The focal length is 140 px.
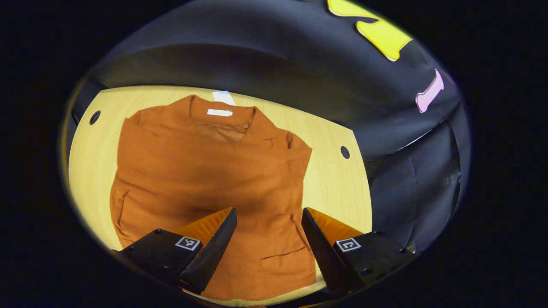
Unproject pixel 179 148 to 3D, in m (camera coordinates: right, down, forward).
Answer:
(-0.177, -0.017, 0.216)

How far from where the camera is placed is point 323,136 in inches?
15.84

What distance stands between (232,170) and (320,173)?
220 mm

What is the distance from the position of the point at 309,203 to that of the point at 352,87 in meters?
0.350

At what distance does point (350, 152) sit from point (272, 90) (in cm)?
35.7

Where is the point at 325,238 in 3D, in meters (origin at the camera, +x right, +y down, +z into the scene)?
(0.040, 0.070, 0.081)

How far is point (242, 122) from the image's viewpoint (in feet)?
0.950

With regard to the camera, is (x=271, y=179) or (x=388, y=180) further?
(x=388, y=180)

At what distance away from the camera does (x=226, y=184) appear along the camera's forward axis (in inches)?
9.07

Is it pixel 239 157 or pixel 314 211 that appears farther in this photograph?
pixel 239 157

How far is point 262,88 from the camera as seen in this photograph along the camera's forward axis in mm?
307

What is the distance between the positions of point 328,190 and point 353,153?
0.231m

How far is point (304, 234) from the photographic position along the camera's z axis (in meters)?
0.248

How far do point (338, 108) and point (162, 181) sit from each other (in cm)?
51.1

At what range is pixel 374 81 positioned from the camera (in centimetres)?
22.5

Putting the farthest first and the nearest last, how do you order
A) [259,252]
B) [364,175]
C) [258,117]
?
1. [364,175]
2. [258,117]
3. [259,252]

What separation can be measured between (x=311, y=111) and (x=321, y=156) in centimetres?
17.6

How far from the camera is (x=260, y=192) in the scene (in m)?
0.250

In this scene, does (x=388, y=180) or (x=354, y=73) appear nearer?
(x=354, y=73)

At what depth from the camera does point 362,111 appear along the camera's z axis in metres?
0.385

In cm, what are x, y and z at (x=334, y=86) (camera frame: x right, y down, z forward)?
(15.5, -20.1, 27.8)

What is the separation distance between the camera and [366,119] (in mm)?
439

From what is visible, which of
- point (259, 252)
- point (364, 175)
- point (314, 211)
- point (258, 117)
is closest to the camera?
point (314, 211)
